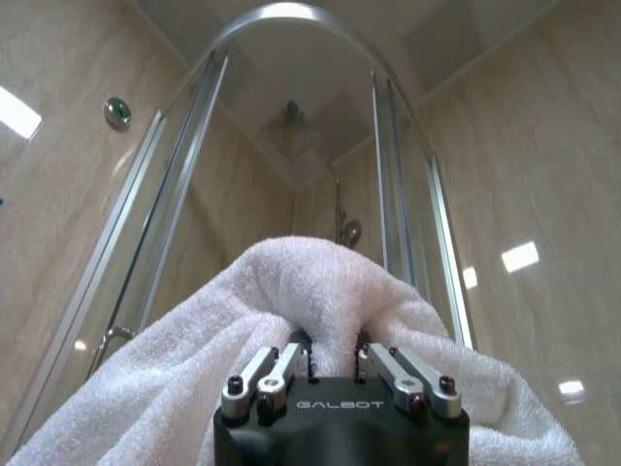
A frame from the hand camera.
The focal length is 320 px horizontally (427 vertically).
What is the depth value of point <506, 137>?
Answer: It's roughly 117.1 cm from the lens.
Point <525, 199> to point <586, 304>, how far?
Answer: About 31.2 cm.
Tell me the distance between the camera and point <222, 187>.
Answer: Approximately 149.0 cm.
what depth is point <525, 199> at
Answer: Looks like 103.7 cm.
